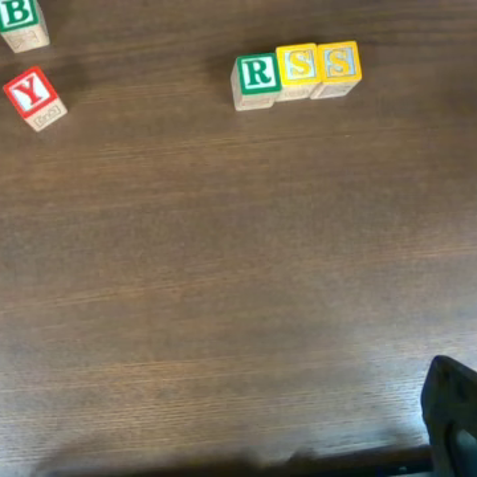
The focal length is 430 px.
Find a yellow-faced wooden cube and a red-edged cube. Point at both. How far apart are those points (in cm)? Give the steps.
Yellow-faced wooden cube: pixel (297, 57), depth: about 31.5 cm
Red-edged cube: pixel (32, 94), depth: about 30.8 cm
Offset across the image: about 19.5 cm
Depth offset = 31.5 - 30.8 = 0.7 cm
Straight-line distance = sqrt(offset across the image^2 + depth offset^2) = sqrt(19.5^2 + 0.7^2) = 19.5 cm
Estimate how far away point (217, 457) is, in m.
0.325
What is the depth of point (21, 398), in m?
0.324
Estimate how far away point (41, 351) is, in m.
0.327
